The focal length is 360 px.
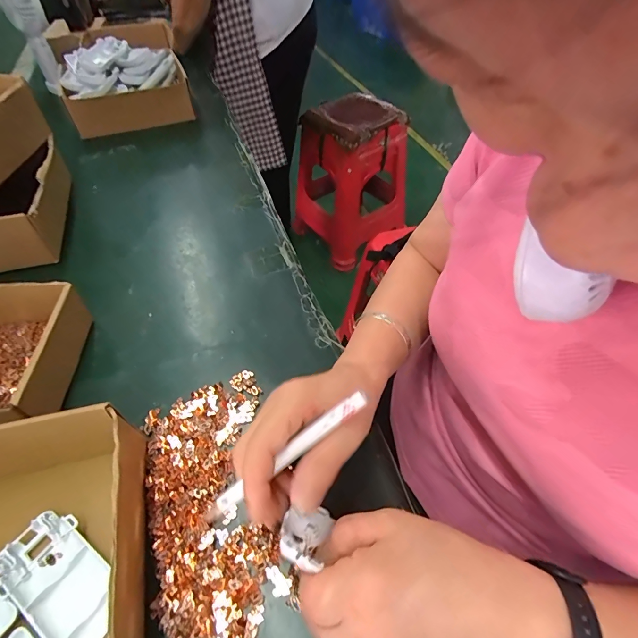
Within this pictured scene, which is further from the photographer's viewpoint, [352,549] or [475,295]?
[475,295]

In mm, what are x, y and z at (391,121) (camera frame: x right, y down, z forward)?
(236, -641, 1159)

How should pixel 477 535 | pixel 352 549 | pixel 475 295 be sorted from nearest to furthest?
pixel 352 549
pixel 475 295
pixel 477 535

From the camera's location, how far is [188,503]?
0.882ft

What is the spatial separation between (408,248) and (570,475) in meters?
0.25

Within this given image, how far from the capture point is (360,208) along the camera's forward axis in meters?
1.31

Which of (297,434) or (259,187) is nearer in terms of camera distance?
(297,434)

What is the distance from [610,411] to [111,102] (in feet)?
2.53

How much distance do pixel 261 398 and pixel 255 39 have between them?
0.92 m

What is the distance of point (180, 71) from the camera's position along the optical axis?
635 mm

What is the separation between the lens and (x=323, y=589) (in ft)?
0.61

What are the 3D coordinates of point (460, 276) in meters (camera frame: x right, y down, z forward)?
(0.102, -0.030, 0.256)

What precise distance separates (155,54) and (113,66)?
0.248 feet

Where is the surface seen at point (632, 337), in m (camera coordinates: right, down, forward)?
(0.149, 0.009, 0.170)

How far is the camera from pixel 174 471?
28.3 cm

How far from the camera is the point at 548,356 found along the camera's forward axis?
210 millimetres

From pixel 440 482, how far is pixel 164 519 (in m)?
0.26

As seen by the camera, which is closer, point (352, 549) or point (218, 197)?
point (352, 549)

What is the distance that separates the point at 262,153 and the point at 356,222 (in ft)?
1.48

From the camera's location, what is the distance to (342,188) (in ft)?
4.01

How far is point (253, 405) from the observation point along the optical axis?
1.061 feet

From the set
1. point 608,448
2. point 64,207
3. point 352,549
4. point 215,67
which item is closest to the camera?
point 608,448

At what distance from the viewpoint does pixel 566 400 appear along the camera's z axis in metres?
0.20
